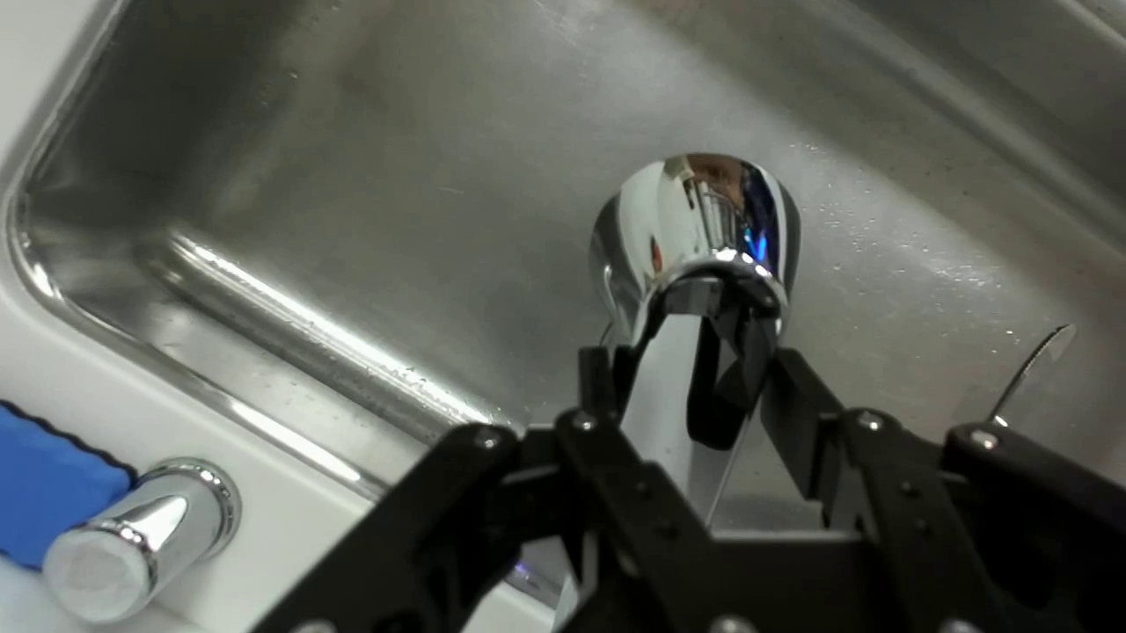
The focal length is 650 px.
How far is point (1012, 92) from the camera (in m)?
0.424
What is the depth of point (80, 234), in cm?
37.3
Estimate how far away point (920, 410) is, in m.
0.500
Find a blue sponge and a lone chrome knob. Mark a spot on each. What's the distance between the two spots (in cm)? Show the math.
Blue sponge: at (53, 484), depth ~ 30.0 cm
Lone chrome knob: at (141, 540), depth ~ 26.6 cm
Offset across the image ~ 6.5 cm
Depth offset = 30.0 - 26.6 = 3.4 cm
Distance = sqrt(offset across the image**2 + depth offset**2) = sqrt(6.5**2 + 3.4**2) = 7.3 cm
